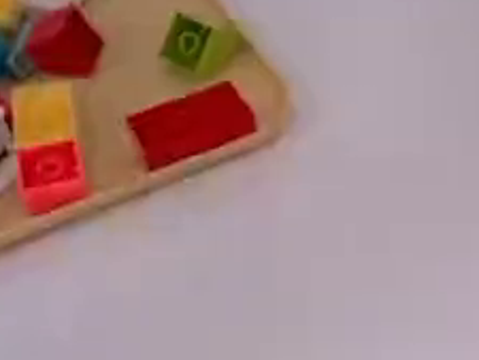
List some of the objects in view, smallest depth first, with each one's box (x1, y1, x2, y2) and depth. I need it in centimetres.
- red toy block: [17, 141, 89, 215]; 43.6 cm
- yellow toy block: [11, 81, 79, 149]; 45.9 cm
- red toy block: [128, 81, 258, 170]; 45.9 cm
- red toy block: [26, 4, 104, 77]; 49.7 cm
- green toy block: [162, 13, 211, 70]; 50.7 cm
- teal toy block: [162, 13, 245, 79]; 51.1 cm

